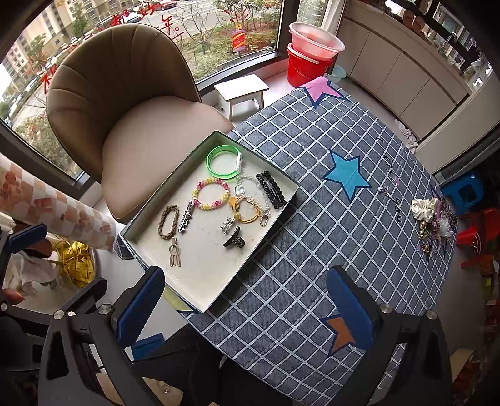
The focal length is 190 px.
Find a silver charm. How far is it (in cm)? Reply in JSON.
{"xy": [188, 213], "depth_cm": 35.5}
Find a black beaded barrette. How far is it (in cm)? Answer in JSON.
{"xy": [268, 184], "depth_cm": 37.7}
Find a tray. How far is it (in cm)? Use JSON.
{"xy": [209, 267], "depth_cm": 33.8}
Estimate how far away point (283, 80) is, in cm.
127.6
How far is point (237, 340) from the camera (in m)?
0.303
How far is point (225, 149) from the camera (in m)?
0.396
